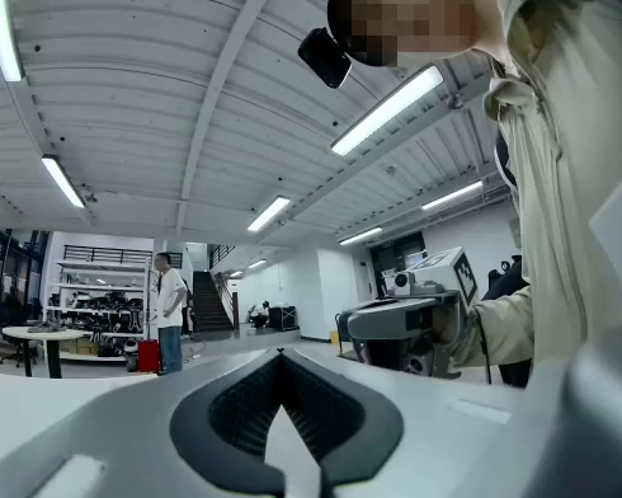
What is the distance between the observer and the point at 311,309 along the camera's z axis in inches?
190.82

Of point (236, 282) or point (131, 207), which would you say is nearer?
point (131, 207)

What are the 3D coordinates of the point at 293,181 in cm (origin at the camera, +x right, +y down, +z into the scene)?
(-24.8, -105.2, 288.2)

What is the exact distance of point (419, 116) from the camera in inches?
73.06

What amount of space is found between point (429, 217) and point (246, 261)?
5.172 meters

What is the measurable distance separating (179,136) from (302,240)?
3.897 meters

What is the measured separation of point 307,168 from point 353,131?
105.6 cm

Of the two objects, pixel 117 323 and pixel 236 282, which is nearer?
pixel 117 323

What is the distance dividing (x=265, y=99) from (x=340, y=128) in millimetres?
883

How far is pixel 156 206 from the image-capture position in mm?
2750

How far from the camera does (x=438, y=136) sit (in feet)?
7.084

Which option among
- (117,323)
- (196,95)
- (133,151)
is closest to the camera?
(196,95)

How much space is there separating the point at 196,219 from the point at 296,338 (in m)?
3.981

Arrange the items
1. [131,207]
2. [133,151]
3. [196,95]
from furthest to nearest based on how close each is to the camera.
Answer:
[131,207] > [133,151] > [196,95]

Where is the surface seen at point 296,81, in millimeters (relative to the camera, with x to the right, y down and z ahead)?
(-79, -1449, 1380)

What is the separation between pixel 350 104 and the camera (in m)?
1.692

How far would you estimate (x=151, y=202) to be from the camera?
261.0 centimetres

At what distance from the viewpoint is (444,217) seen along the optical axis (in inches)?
176.76

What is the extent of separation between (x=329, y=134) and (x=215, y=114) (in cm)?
124.4

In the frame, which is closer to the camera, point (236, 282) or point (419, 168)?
point (419, 168)

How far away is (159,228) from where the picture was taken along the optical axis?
11.105 feet

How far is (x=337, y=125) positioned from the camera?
1.937 m

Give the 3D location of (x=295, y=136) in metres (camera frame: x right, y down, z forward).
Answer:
(-0.152, -1.285, 2.029)
